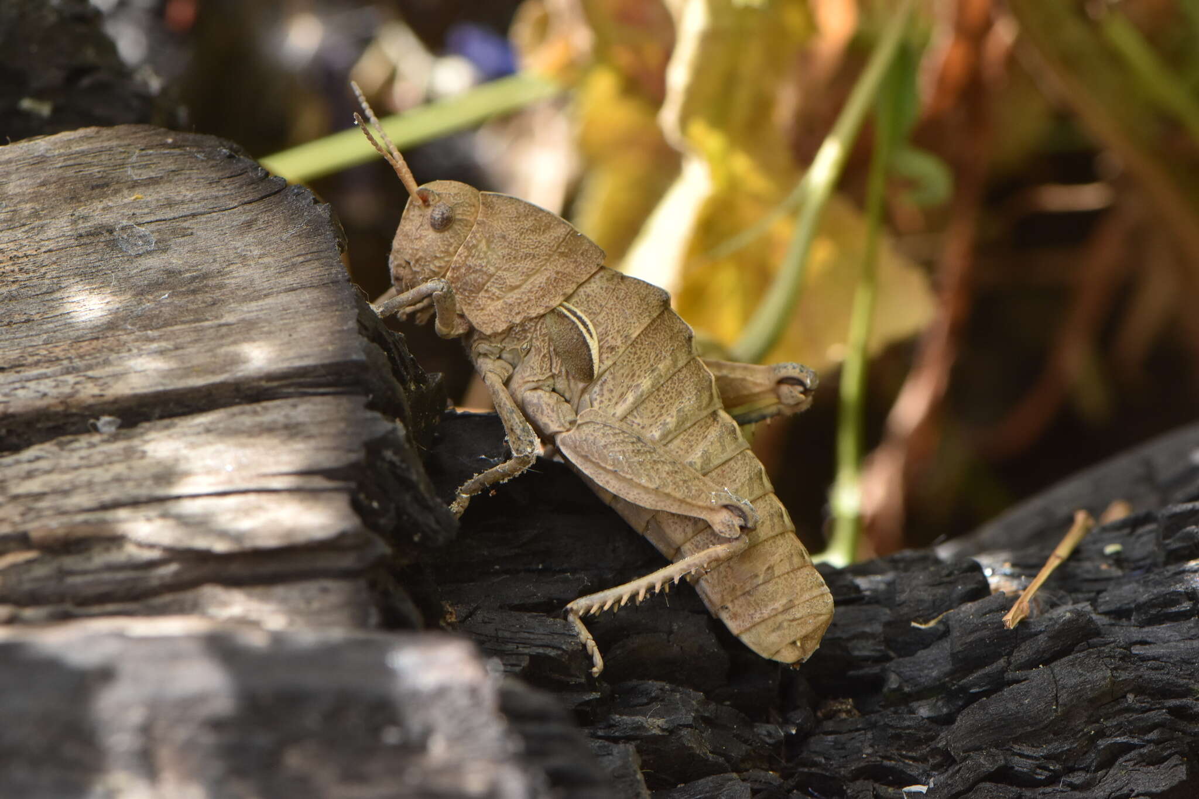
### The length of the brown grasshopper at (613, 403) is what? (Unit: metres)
0.050 m

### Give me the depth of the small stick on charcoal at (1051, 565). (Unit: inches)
3.8 in

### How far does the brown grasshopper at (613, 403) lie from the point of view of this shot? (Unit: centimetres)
9.8 cm

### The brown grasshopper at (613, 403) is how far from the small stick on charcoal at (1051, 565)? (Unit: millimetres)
32 mm

